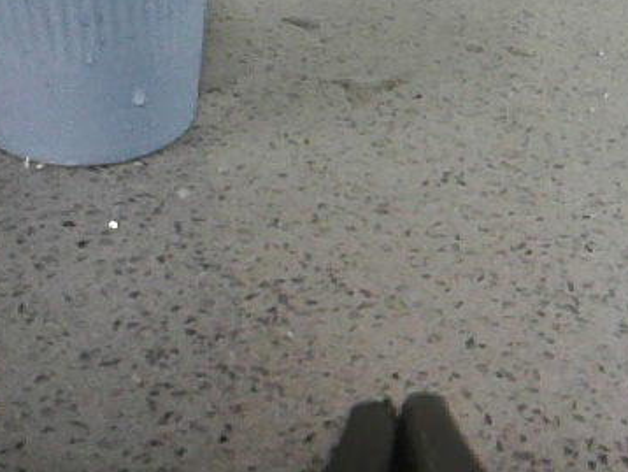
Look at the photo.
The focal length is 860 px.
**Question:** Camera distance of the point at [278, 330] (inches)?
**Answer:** 7.3 in or so.

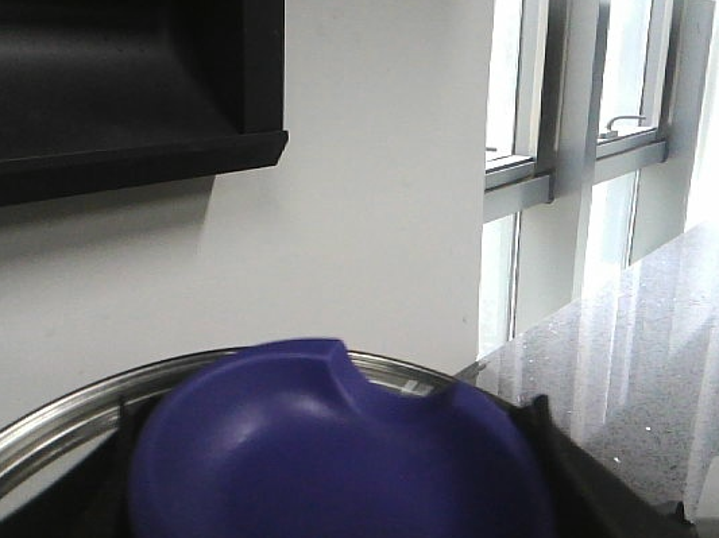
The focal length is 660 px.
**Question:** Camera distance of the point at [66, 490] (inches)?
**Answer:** 3.1 in or so.

